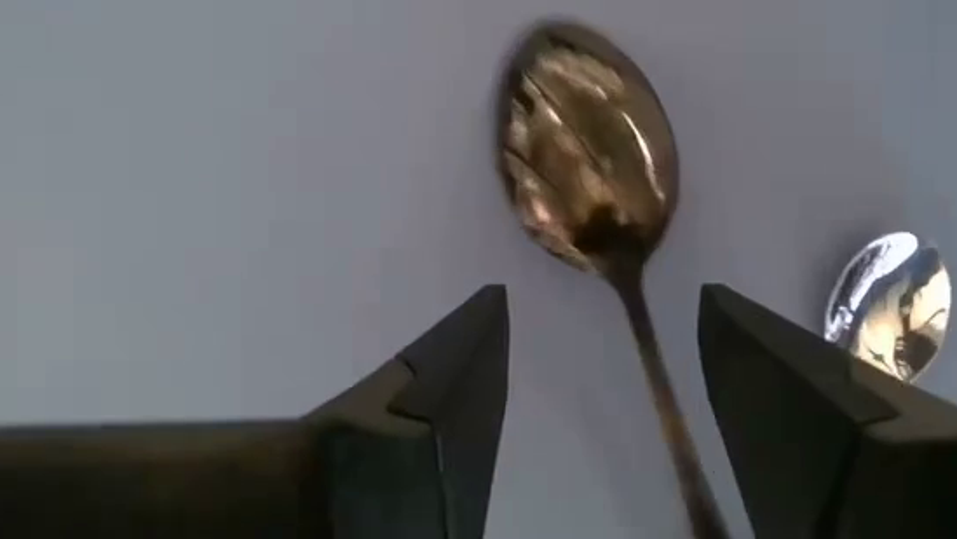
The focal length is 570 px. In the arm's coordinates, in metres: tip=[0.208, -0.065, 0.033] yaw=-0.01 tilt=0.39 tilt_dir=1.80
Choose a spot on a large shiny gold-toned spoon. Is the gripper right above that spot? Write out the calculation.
Large shiny gold-toned spoon: pixel (584, 142)
Spot straight below the gripper: (600, 298)
Gap right in the image ≈ -0.004 m
Gap up in the image ≈ 0.041 m
Image right, in the arm's axes = (cos(yaw), sin(yaw)) = (cos(-0.01), sin(-0.01)) = (1.000, -0.010)
Image up, in the arm's axes = (-sin(yaw), cos(yaw)) = (0.010, 1.000)
Move = gap right × image right + gap up × image up = -0.004 × (1.000, -0.010) + 0.041 × (0.010, 1.000) = (-0.004, 0.041) m
Goal = tip + move = (0.208, -0.065) + (-0.004, 0.041) = (0.204, -0.024) m
Length of the move = √((-0.004)² + 0.041²) = 0.041 m
Lined up (within 0.02 m)? 0.041 ≥ 0.02, so no
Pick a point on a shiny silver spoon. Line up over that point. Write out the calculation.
Shiny silver spoon: pixel (889, 295)
Spot straight below the gripper: (600, 298)
Gap right in the image ≈ 0.076 m
Gap up in the image ≈ 0.002 m
Image right, in the arm's axes = (cos(yaw), sin(yaw)) = (cos(-0.01), sin(-0.01)) = (1.000, -0.010)
Image up, in the arm's axes = (-sin(yaw), cos(yaw)) = (0.010, 1.000)
Move = gap right × image right + gap up × image up = 0.076 × (1.000, -0.010) + 0.002 × (0.010, 1.000) = (0.076, 0.001) m
Goal = tip + move = (0.208, -0.065) + (0.076, 0.001) = (0.284, -0.064) m
Length of the move = √(0.076² + 0.001²) = 0.076 m
Lined up to begin with (within 0.02 m)? 0.076 ≥ 0.02, so no
